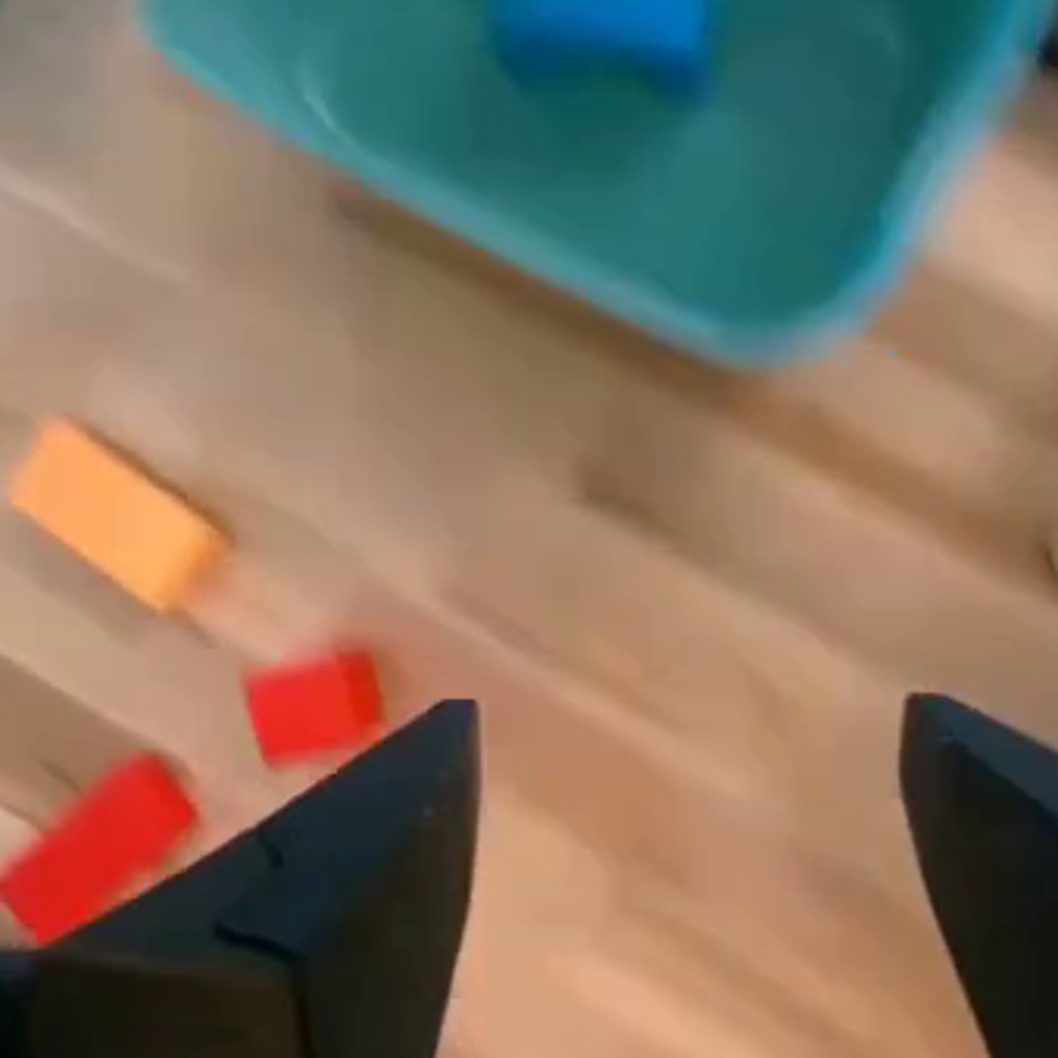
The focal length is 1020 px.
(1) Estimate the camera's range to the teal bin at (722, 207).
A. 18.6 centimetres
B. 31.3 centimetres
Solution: B. 31.3 centimetres
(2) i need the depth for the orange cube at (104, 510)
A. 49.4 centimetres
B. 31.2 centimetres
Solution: B. 31.2 centimetres
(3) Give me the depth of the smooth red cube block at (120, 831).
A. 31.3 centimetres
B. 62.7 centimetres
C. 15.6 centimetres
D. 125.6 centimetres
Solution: A. 31.3 centimetres
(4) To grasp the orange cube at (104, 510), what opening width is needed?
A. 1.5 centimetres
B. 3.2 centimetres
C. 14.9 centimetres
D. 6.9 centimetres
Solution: B. 3.2 centimetres
